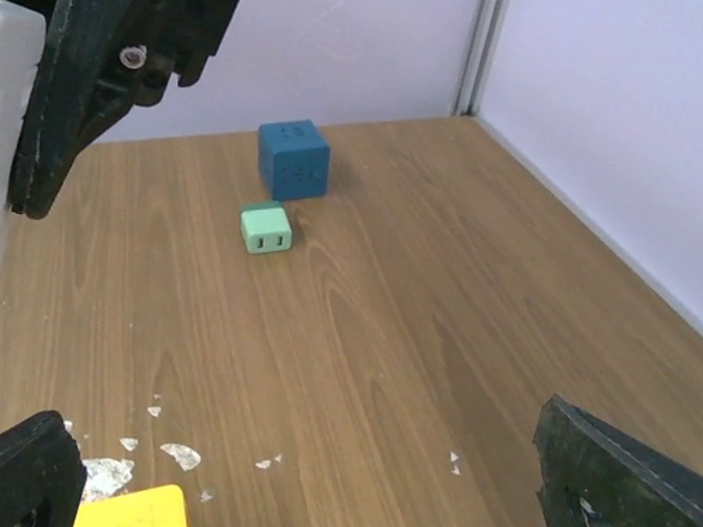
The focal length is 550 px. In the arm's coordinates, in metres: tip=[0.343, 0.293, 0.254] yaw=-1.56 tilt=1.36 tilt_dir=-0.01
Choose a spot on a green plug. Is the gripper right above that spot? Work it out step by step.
Green plug: pixel (265, 228)
Spot straight below the gripper: below the image
Gap right in the image ≈ -0.018 m
Gap up in the image ≈ 0.344 m
Image right, in the arm's axes = (cos(yaw), sin(yaw)) = (cos(-1.56), sin(-1.56)) = (0.011, -1.000)
Image up, in the arm's axes = (-sin(yaw), cos(yaw)) = (1.000, 0.011)
Move = gap right × image right + gap up × image up = -0.018 × (0.011, -1.000) + 0.344 × (1.000, 0.011) = (0.344, 0.022) m
Goal = tip + move = (0.343, 0.293) + (0.344, 0.022) = (0.687, 0.315) m
Length of the move = √(0.344² + 0.022²) = 0.345 m
Lined up (within 0.02 m)? 0.345 ≥ 0.02, so no
